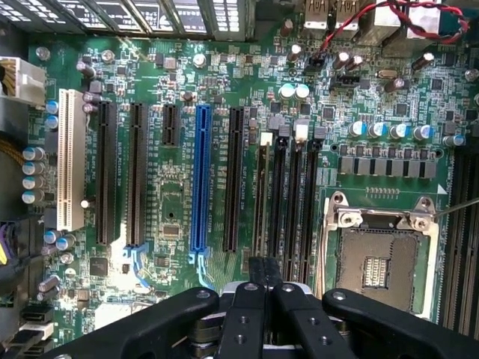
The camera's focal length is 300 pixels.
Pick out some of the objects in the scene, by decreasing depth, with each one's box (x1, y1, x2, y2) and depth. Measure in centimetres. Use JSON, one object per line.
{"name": "green motherboard", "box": [29, 28, 473, 345], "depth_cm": 18.5}
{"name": "white power connector", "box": [0, 56, 46, 107], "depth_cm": 16.5}

